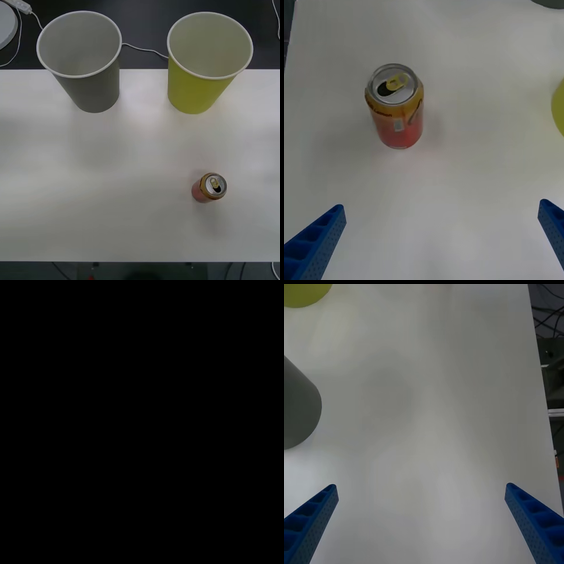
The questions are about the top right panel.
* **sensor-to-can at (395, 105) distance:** 10.8 in.
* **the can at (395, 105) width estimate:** 2.4 in.
